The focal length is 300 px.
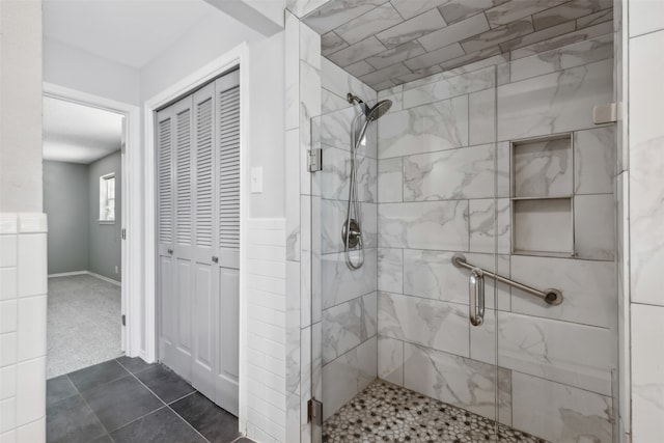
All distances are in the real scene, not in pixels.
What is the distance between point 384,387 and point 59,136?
20.1 ft

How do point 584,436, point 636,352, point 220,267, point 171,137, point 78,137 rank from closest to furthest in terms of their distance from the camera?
1. point 636,352
2. point 584,436
3. point 220,267
4. point 171,137
5. point 78,137

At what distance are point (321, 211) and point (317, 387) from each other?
873 millimetres

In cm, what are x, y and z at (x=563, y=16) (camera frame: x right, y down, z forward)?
(105, -93, 135)

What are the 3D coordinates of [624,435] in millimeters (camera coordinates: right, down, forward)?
(775, 567, 795)

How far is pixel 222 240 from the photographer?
1.94 meters

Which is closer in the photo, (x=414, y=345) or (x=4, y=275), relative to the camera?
(x=4, y=275)

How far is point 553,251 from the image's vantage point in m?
1.41

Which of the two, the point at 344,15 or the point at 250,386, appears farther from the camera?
the point at 250,386

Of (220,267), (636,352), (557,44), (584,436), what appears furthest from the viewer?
(220,267)

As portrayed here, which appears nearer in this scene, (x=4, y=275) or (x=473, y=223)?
(x=4, y=275)

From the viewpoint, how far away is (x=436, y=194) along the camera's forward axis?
144 cm

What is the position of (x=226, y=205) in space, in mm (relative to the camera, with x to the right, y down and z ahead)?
(-669, -99, 1905)

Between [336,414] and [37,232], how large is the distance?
145 cm

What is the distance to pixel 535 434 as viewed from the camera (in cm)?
137

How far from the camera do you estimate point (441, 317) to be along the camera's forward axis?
1.55m

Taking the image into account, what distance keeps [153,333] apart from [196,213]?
1.16 meters

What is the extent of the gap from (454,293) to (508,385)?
0.46 m

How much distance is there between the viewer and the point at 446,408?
5.01ft

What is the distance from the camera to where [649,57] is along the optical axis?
730 mm

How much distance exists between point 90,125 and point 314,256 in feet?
15.6

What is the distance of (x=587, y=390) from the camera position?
122 centimetres

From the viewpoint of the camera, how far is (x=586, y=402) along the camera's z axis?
1213mm
